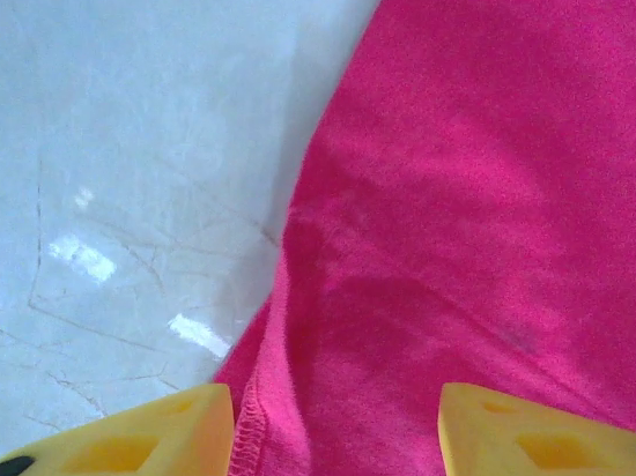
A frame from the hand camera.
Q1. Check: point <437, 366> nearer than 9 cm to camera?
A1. no

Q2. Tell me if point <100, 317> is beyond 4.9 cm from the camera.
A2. yes

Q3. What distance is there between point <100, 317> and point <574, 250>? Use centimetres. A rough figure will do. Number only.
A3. 13

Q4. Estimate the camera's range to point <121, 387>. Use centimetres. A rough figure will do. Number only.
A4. 13

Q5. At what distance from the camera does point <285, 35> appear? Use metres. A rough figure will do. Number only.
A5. 0.11

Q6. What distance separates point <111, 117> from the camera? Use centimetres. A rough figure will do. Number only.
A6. 11

